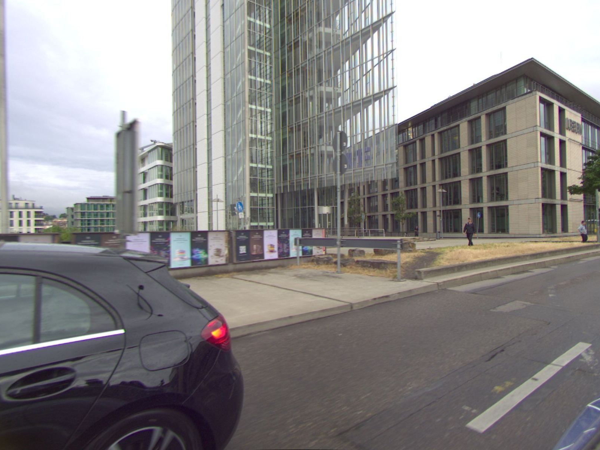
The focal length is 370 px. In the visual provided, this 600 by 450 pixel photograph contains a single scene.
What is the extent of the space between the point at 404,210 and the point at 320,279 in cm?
4817

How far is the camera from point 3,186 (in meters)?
7.17

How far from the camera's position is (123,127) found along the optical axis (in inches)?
222

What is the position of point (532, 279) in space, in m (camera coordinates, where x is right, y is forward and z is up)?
(6.15, 9.84, -1.38)

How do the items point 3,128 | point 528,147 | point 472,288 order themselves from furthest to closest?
point 528,147 → point 472,288 → point 3,128

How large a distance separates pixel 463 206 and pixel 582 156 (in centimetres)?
1513

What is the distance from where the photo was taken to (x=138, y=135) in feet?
17.1

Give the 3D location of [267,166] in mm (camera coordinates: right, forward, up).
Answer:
(-4249, 48887, 7419)

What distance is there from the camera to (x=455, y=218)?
5141cm

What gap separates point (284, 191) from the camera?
55.9 metres

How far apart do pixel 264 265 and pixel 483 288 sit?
5.85 m

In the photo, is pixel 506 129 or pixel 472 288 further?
pixel 506 129

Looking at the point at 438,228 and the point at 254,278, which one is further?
the point at 438,228

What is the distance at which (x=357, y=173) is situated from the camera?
42078 millimetres

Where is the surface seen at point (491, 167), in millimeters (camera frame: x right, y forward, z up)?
(23162, 44992, 6726)

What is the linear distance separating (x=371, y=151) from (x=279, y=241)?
33.0 meters

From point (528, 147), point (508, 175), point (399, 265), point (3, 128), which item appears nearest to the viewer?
point (3, 128)

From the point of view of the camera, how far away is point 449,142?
5222 cm

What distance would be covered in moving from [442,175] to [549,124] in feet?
49.5

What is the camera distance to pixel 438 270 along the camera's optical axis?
935cm

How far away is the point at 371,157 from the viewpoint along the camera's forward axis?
4121 centimetres

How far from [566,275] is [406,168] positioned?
5375 centimetres

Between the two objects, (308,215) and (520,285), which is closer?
(520,285)
